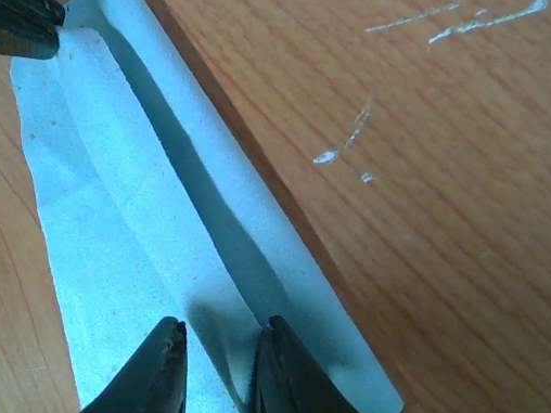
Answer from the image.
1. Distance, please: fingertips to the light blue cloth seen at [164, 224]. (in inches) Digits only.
1.1
